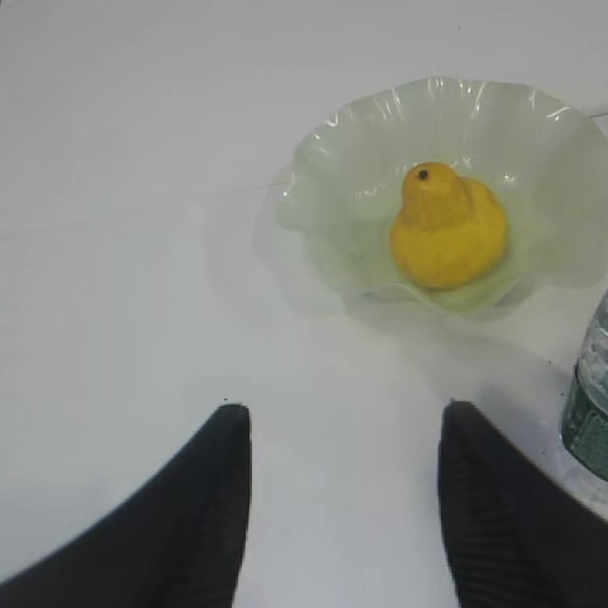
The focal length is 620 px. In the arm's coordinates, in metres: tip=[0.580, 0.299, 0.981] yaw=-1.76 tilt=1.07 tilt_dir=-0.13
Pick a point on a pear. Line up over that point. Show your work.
Pear: pixel (446, 228)
Spot straight below the gripper: below the image
Error right in the image ≈ 0.048 m
Error up in the image ≈ 0.212 m
Image right, in the arm's axes = (cos(yaw), sin(yaw)) = (cos(-1.76), sin(-1.76)) = (-0.188, -0.982)
Image up, in the arm's axes = (-sin(yaw), cos(yaw)) = (0.982, -0.188)
Move = error right * image right + error up * image up = 0.048 * (-0.188, -0.982) + 0.212 * (0.982, -0.188) = (0.199, -0.087) m
New position = tip + move = (0.580, 0.299) + (0.199, -0.087) = (0.779, 0.212) m
Distance to move = sqrt(0.199^2 + (-0.087)^2) = 0.217 m
Lined up before moving (within 0.02 m)? 0.217 >= 0.02, so no
